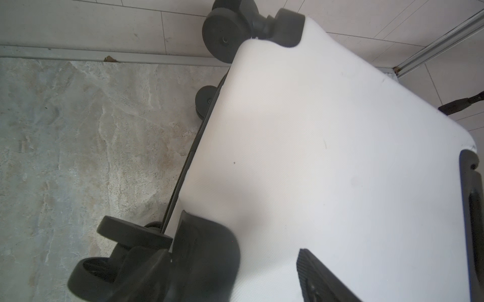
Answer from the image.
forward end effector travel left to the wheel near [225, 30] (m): 0.158
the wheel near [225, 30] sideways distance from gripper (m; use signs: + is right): -0.011
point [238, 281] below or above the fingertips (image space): below
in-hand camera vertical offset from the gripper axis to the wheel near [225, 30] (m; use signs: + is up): +0.119
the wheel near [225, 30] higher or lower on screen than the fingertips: higher
